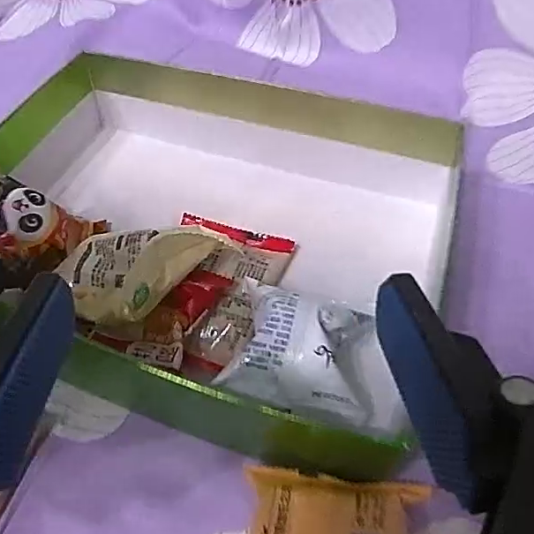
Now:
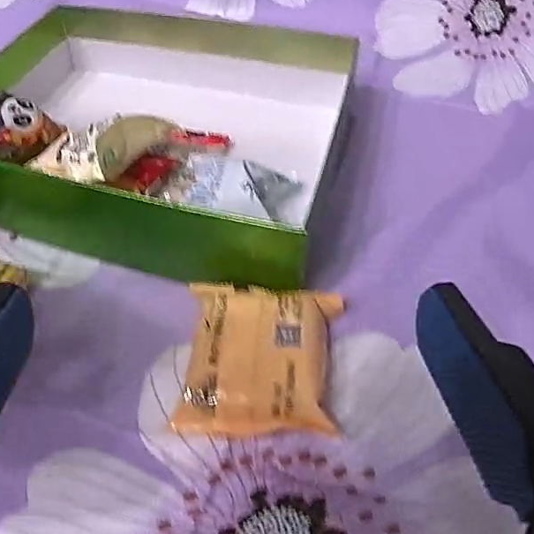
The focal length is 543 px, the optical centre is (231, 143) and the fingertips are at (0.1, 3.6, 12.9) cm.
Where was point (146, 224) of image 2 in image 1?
[188, 398]
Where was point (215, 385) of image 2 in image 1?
out of view
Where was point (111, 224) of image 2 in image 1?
[143, 381]
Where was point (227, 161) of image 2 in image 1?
[295, 303]
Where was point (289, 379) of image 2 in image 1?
out of view
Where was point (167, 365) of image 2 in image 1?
out of view
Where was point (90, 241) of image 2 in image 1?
[116, 389]
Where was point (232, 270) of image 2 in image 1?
[298, 450]
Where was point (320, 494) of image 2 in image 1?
out of view
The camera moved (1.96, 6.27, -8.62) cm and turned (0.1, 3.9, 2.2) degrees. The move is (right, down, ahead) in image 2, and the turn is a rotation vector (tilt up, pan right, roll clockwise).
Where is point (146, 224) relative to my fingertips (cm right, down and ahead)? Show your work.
In image 1: (188, 398)
Lens distortion: too large to triangulate
Depth by eye: about 28.5 cm
Right of the camera = (x - centre x) * depth / focal length = (146 - 231) * 28.5 / 543 = -4.5 cm
Down from the camera = (y - centre y) * depth / focal length = (224 - 143) * 28.5 / 543 = 4.3 cm
Offset = (right, down, depth) - fingertips = (-4.5, 4.3, 28.5) - (0.1, 3.6, 12.9) = (-4.6, 0.7, 15.6) cm
Would closing now pinch that exact spot? no
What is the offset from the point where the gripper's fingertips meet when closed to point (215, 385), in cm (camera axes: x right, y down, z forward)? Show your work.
In image 1: out of view, so can't triangulate
Depth by eye: about 23.4 cm
Right of the camera: about -0.7 cm
Down from the camera: about 11.2 cm
Offset = (right, down, depth) - fingertips = (-0.7, 11.2, 23.4) - (0.1, 3.6, 12.9) = (-0.8, 7.6, 10.5) cm
Would closing now pinch that exact spot? no
